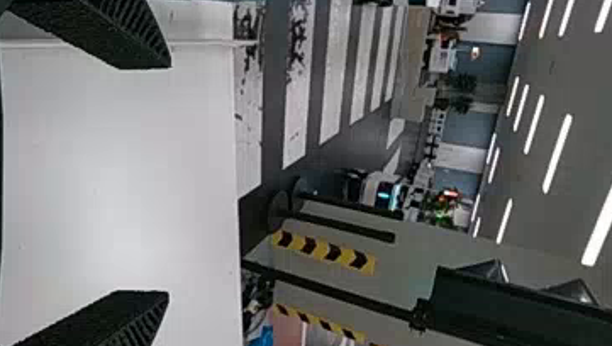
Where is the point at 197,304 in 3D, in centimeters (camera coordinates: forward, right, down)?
(65.8, -19.5, 23.7)

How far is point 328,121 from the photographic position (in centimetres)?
345.8

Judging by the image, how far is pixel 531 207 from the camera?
6.374m

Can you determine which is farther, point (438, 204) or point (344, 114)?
point (438, 204)

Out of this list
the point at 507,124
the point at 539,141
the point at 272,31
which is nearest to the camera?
the point at 272,31

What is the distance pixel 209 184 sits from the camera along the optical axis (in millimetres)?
619

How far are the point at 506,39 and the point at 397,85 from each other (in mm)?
9423

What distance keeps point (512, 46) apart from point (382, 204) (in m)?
12.117

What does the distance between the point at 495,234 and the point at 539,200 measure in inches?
127.30

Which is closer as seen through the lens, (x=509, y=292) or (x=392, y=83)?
(x=509, y=292)

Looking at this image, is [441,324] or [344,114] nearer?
[441,324]

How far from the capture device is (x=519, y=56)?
11762 mm

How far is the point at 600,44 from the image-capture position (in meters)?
4.776

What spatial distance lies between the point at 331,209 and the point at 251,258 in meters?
0.996

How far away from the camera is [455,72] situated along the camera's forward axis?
45.982 feet

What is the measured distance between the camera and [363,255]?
8.346 ft

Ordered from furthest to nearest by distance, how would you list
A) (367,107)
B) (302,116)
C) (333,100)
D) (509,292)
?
(367,107), (333,100), (302,116), (509,292)

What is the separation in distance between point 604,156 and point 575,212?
0.787 m

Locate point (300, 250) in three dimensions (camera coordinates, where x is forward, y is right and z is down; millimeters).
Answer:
(2690, -35, 566)

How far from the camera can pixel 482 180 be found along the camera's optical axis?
14.255m

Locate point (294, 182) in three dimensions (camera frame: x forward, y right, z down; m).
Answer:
(3.004, -0.094, 0.077)

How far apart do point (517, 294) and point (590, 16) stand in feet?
19.408

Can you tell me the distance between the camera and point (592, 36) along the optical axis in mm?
5204
